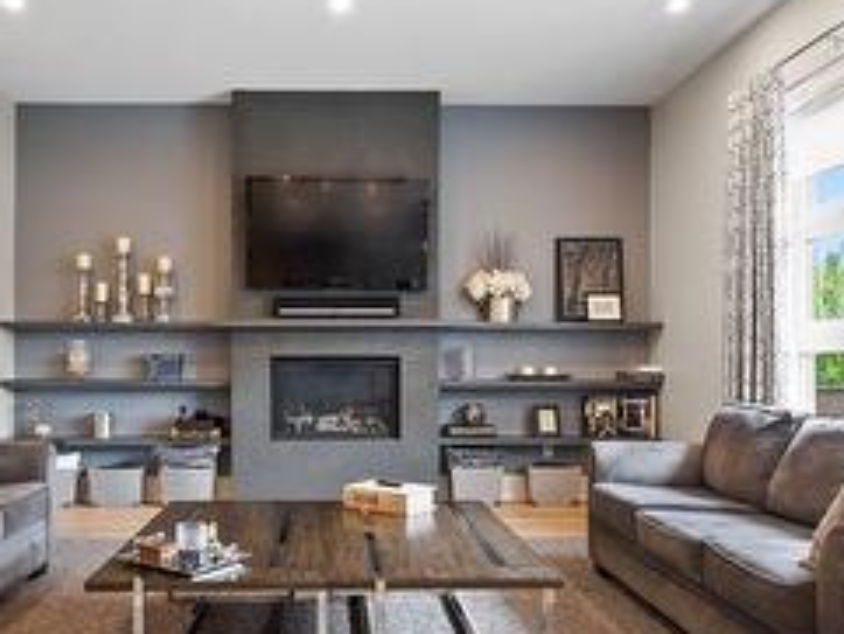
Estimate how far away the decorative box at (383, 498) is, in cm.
334.0
